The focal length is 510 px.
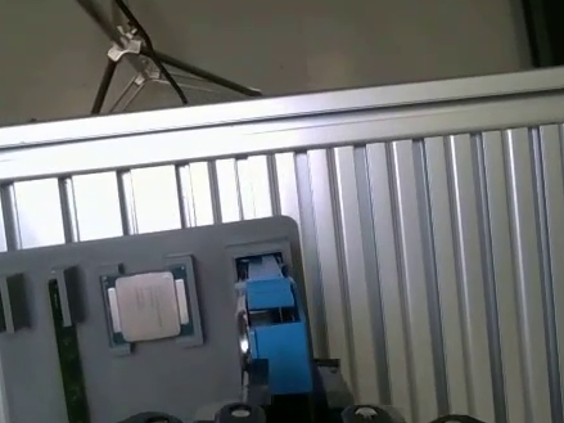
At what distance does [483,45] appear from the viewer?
1.18 m

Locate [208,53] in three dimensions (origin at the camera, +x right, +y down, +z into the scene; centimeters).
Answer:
(-16.2, -34.8, 112.5)

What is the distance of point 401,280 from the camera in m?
0.35

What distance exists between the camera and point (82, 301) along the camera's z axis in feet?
1.05

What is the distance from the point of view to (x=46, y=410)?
12.64 inches

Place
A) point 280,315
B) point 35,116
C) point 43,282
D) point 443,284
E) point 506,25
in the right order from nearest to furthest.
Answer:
point 280,315
point 43,282
point 443,284
point 35,116
point 506,25

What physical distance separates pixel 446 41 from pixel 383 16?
0.15m

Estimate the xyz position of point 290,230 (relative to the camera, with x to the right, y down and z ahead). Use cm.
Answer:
(0.6, 1.3, 33.7)

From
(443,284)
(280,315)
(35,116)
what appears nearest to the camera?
(280,315)

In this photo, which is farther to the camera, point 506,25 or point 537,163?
point 506,25

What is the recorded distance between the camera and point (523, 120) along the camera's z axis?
360 mm

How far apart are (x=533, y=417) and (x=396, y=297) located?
0.13 metres

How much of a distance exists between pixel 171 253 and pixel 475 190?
210 mm

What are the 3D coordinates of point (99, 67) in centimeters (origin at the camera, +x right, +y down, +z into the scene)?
(-40.3, -31.8, 110.8)

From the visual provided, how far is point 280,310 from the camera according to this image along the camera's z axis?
193mm

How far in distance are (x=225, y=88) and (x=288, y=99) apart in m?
0.80

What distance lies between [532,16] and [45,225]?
1140mm

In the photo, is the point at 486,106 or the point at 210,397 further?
the point at 486,106

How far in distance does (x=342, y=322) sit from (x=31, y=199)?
0.22 metres

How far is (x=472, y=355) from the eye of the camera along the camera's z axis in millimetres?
351

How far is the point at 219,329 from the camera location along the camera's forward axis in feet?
1.08

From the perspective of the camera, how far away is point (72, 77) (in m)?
1.10

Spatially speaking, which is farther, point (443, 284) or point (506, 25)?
point (506, 25)
